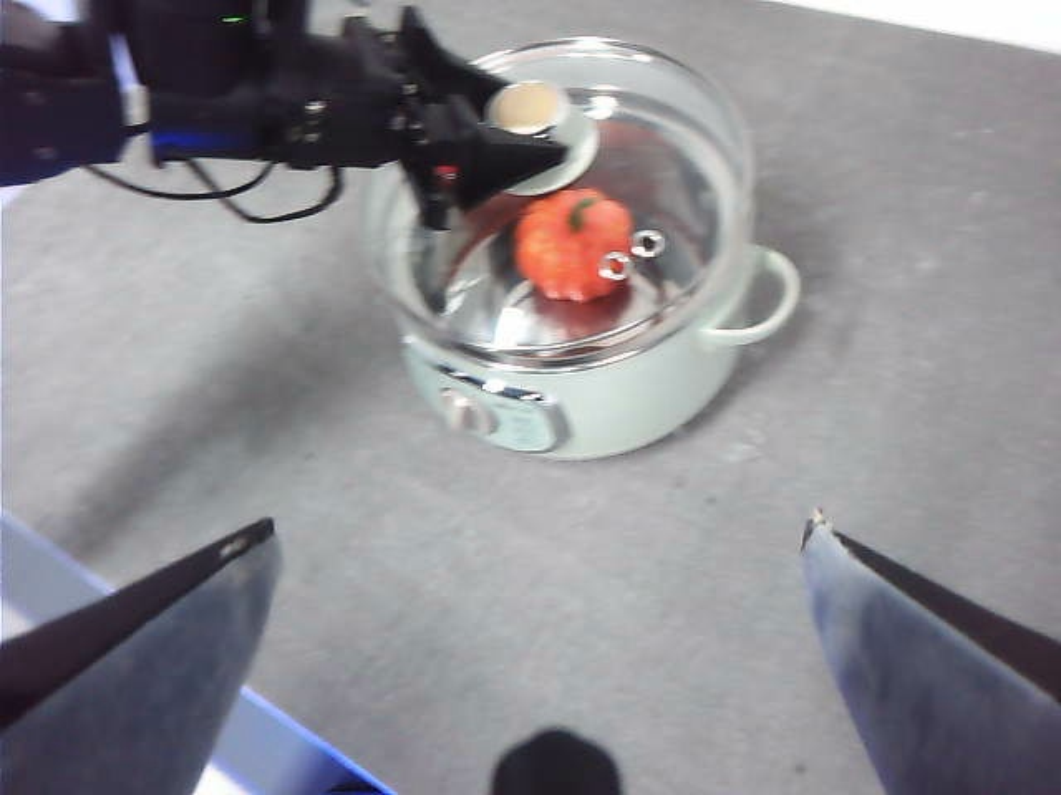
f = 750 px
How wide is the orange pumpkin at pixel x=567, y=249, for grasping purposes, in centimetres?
Looks like 8.1 centimetres.
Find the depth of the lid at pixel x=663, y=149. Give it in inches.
Looks like 20.4 inches.
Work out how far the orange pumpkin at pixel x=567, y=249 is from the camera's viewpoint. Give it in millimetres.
Depth: 506 millimetres.
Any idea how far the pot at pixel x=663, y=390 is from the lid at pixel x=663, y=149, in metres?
Somewhere around 0.176 metres.
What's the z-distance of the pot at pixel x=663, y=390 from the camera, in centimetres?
Its depth is about 46.0 centimetres.
